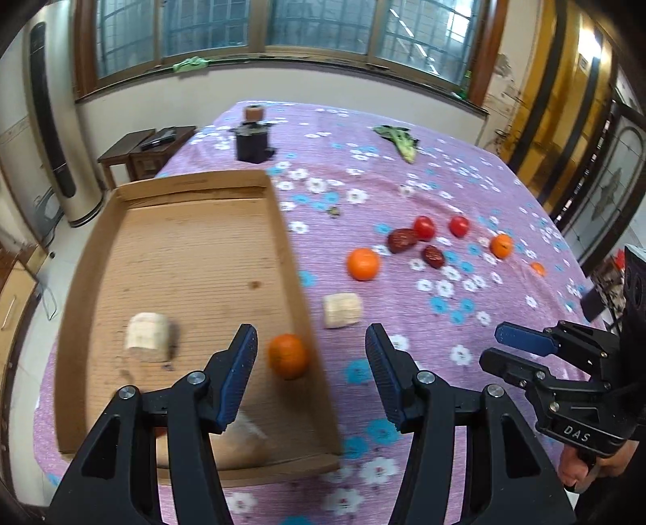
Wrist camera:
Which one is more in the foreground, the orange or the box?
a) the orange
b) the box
a
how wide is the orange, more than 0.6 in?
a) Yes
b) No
a
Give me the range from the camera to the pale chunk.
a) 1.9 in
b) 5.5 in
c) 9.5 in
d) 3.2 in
b
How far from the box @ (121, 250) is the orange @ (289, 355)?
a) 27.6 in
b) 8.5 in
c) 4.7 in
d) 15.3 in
b
